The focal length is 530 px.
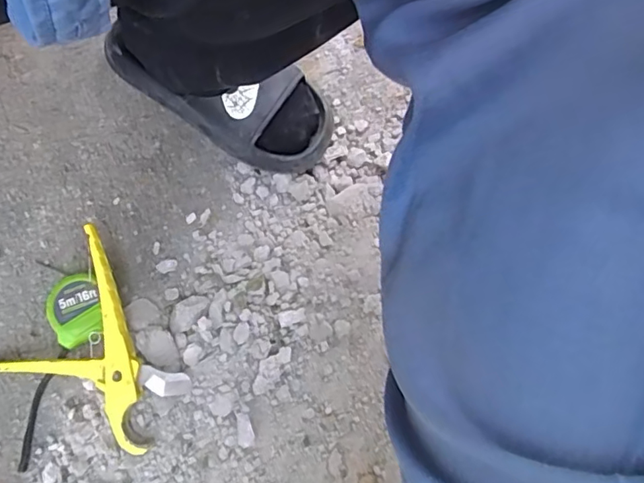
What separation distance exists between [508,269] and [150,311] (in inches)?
15.89

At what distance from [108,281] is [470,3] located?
1.277ft

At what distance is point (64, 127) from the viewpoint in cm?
53.7

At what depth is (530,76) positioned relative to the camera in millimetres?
130

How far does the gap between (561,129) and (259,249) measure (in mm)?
407

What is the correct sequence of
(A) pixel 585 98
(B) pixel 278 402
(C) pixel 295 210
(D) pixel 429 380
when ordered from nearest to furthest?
(A) pixel 585 98
(D) pixel 429 380
(B) pixel 278 402
(C) pixel 295 210

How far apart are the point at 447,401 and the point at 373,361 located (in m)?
0.367

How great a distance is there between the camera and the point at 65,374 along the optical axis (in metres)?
0.439

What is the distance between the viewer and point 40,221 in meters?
0.503

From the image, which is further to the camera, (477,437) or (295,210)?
(295,210)

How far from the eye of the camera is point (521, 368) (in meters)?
0.130

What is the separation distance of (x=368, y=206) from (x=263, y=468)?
25.6 cm

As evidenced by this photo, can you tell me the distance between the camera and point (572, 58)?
12.4 centimetres

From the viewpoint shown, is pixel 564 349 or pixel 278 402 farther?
pixel 278 402

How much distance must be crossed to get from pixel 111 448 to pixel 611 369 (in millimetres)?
428

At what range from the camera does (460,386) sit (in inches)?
5.53

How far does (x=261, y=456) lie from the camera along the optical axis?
1.533ft

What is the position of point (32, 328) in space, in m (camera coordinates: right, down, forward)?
(-0.280, 0.085, 0.470)

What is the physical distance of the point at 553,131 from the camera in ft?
0.426

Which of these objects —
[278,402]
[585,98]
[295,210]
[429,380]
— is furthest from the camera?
[295,210]

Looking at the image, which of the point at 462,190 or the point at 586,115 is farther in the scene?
the point at 462,190

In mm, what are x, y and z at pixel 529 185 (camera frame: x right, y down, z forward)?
(46, -13, 133)

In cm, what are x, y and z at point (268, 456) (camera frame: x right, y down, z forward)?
(-5.0, 19.1, 46.8)
